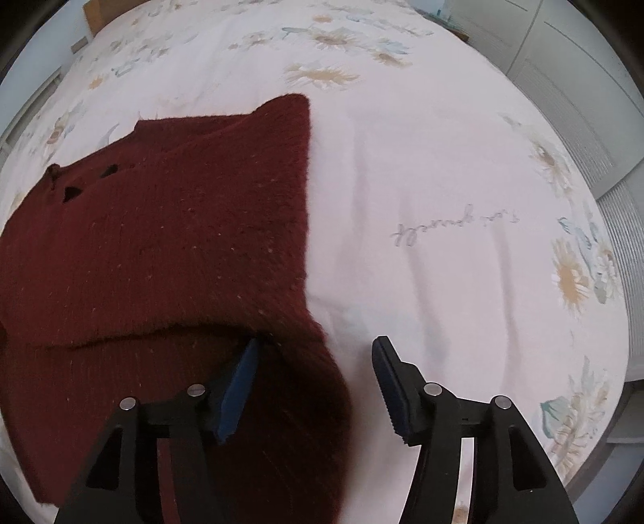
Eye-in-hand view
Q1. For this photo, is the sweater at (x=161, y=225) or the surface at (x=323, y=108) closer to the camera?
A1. the sweater at (x=161, y=225)

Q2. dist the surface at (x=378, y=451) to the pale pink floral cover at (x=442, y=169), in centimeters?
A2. ~21.6 cm

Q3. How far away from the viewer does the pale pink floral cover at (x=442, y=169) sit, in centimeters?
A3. ~17.8 cm

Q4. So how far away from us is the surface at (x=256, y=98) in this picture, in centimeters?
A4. ~19.7 cm

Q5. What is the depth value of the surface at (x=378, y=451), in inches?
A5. ~4.7 in

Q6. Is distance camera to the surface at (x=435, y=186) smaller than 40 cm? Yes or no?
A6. yes

